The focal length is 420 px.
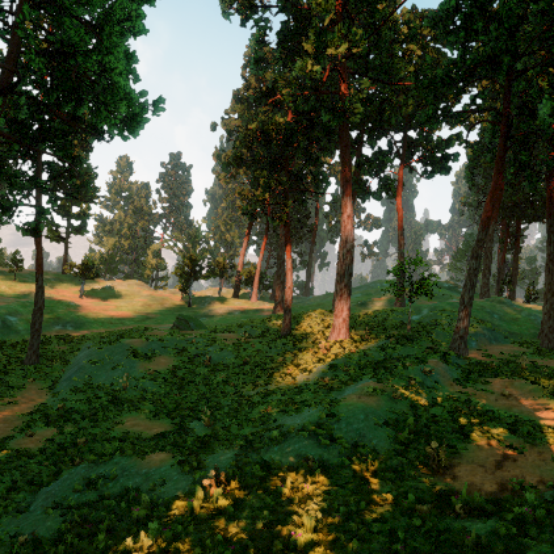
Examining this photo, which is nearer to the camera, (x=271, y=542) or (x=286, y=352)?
(x=271, y=542)

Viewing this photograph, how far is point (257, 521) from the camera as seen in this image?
9.14 meters

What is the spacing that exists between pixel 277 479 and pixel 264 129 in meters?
23.9

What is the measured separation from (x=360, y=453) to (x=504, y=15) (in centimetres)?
2178

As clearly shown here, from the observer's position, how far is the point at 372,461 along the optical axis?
11.0 m

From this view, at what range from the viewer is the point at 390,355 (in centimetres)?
2239

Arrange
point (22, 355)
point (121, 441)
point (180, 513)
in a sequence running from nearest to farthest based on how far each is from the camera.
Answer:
point (180, 513), point (121, 441), point (22, 355)

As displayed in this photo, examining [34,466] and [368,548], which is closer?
[368,548]

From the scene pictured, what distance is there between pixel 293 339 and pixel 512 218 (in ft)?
158

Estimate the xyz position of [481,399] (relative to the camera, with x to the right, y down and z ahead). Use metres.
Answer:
(8.08, 4.86, 16.03)

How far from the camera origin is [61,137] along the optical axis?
26.2 metres

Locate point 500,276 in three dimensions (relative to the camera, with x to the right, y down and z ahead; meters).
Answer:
(32.13, 0.00, 58.43)

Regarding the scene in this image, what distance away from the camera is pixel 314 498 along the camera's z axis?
986 cm

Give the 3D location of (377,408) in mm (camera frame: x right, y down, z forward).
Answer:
(3455, 4513, 14030)

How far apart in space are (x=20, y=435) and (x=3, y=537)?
791 centimetres

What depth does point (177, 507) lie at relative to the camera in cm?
1106

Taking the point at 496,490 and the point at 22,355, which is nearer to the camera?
the point at 496,490

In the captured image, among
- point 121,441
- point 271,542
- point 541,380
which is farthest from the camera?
point 541,380

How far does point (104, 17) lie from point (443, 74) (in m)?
16.9

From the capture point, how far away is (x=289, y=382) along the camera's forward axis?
2131 centimetres

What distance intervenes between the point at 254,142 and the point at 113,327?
70.0ft

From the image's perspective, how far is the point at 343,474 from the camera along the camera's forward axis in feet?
36.1

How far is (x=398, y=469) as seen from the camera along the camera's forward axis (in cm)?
1092
